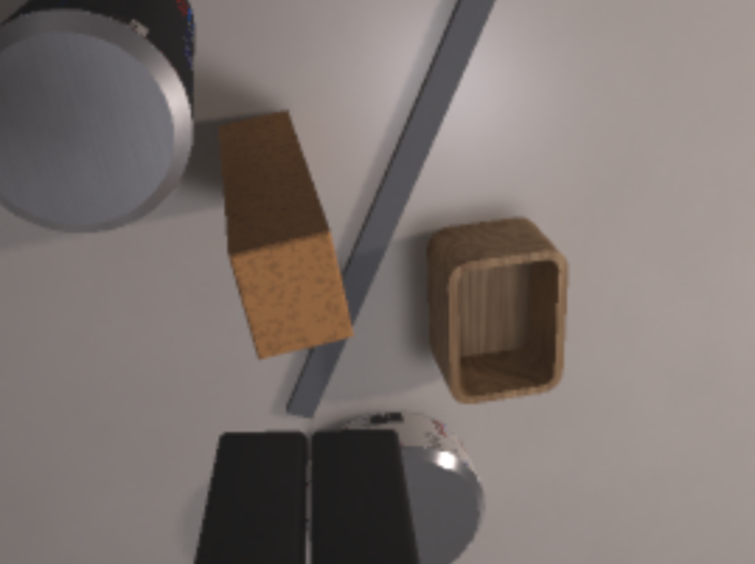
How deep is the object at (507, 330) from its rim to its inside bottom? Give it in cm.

~3 cm

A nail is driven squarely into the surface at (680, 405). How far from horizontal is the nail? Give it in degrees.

~90 deg

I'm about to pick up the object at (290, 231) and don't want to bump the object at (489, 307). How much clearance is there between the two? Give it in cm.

~6 cm

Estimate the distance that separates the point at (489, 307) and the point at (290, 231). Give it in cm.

~18 cm

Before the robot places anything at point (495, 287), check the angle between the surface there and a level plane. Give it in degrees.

~0 deg

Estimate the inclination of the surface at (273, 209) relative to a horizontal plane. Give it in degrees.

~90 deg

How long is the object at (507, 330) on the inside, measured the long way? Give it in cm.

~6 cm

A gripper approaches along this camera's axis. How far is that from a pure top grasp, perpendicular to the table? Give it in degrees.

~30 deg

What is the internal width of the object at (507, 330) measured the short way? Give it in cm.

~4 cm

